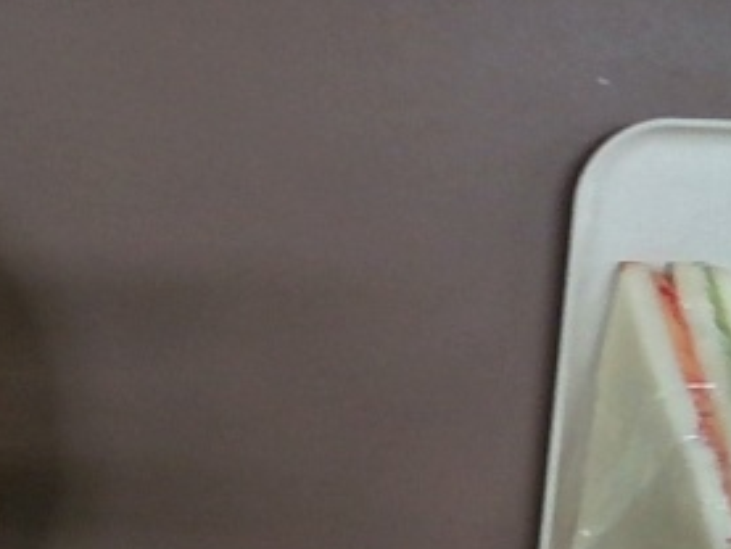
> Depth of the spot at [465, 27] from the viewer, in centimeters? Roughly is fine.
43cm.
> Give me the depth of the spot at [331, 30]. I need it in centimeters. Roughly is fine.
43cm.
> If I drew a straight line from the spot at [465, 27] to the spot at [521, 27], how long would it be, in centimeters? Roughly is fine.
2cm.
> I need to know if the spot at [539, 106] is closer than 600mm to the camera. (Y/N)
Y.
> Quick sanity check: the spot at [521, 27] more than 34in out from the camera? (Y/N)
N.
